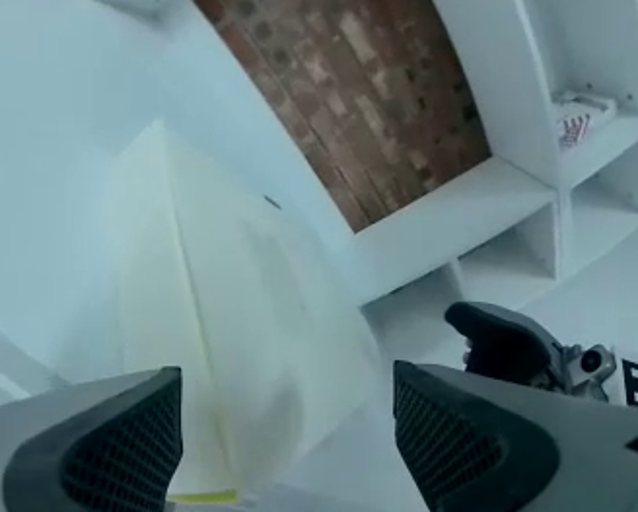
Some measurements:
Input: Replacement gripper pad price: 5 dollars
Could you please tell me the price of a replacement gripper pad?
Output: A replacement gripper pad costs 5 dollars.
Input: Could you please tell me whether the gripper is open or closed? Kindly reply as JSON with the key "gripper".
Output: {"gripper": "open"}
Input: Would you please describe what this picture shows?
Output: A gripper with two dark, ridged fingers is near a pale, translucent object on a white surface, with white shelving and a brick-patterned area behind it.
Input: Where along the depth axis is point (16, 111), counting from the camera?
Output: 12.0 centimetres
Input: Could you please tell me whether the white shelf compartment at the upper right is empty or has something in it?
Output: It has something in it, a small white item with red markings.
